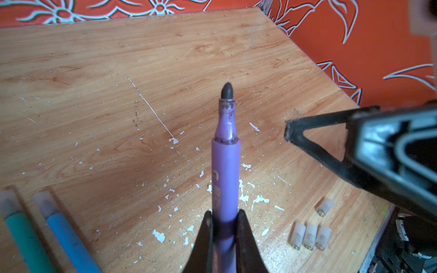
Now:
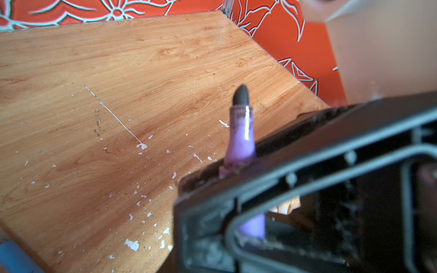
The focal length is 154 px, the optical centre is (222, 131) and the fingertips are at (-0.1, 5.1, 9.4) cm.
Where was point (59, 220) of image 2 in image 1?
[98, 200]
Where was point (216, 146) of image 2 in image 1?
[244, 149]
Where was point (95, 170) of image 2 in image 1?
[131, 158]
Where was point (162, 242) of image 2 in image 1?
[186, 239]
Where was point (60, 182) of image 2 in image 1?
[102, 166]
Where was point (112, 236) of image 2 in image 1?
[141, 223]
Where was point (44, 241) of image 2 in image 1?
[86, 218]
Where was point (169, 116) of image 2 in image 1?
[200, 113]
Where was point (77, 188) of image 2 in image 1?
[115, 173]
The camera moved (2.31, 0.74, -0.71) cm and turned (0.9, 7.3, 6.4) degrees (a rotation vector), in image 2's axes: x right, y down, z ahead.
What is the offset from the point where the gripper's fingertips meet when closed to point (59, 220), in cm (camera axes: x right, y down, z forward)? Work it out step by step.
In image 1: (98, 200)
Lens distortion: small
With the camera's turn undone = (98, 200) rotated by (-0.9, -7.3, -6.4) degrees = (71, 228)
Disparity in x = 71 - 59 = 12 px
Pixels from centre = 71 - 222 = -151 px
Depth = (focal length · move right - pixels from centre · move ahead) / disparity = (154 · 2.31 - (-151) · (-0.71)) / 12 = (355.74 - 107.21) / 12 = 248.53 / 12 = 20.7 cm
Right of the camera ≈ -22.0 cm
Down from the camera ≈ 11.2 cm
Offset = (right, down, depth) - fingertips = (-22.0, 11.2, 20.7) - (-0.1, 5.1, 9.4) = (-21.9, 6.1, 11.3) cm
Would closing now pinch that exact spot? no
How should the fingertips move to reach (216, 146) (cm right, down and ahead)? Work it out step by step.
In image 1: (244, 149)
Lens distortion: small, but non-square pixels can throw off triangulation
Depth by eye ≈ 32.3 cm
Right of the camera ≈ -1.3 cm
Down from the camera ≈ 3.0 cm
Offset = (right, down, depth) - fingertips = (-1.3, 3.0, 32.3) - (-0.1, 5.1, 9.4) = (-1.2, -2.1, 22.9) cm
Would closing now pinch that exact spot? no
